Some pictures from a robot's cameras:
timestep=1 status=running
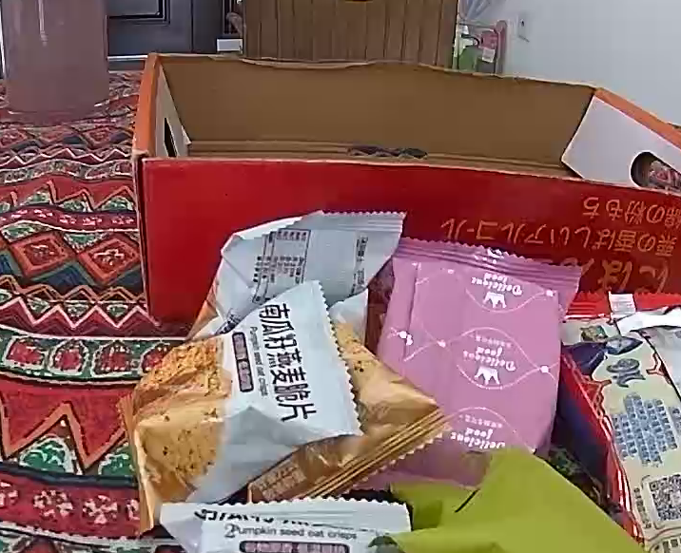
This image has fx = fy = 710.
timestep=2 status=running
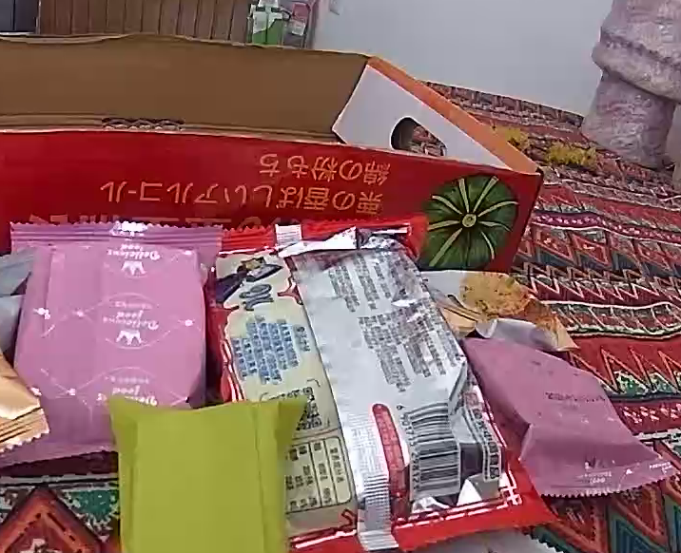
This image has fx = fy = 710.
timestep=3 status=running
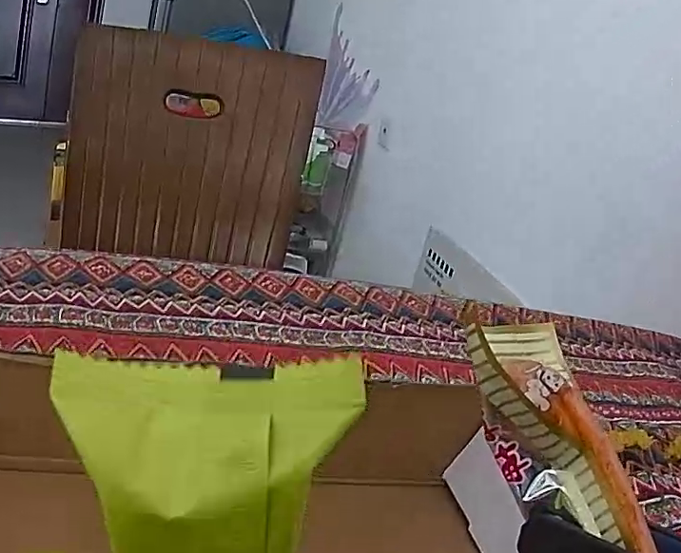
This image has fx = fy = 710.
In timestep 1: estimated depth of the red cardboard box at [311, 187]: 25.8 cm
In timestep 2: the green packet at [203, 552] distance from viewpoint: 13.4 cm
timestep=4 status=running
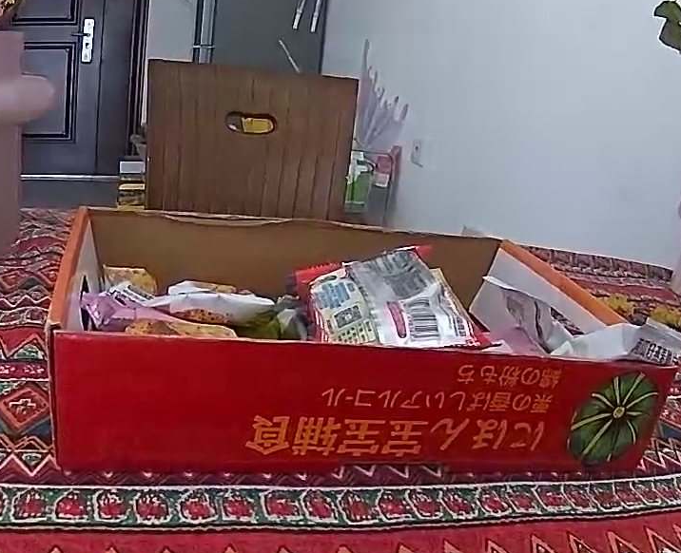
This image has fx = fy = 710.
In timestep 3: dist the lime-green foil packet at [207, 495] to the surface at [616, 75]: 118.9 cm
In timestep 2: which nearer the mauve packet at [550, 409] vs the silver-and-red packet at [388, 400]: the silver-and-red packet
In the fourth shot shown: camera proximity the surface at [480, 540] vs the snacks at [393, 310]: the surface at [480, 540]
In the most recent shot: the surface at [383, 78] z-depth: 243.4 cm
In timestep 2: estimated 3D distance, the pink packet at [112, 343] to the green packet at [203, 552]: 9.7 cm
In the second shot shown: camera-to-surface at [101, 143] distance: 25.8 cm
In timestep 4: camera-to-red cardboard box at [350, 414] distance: 31.3 cm
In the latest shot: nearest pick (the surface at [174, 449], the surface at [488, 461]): the surface at [174, 449]
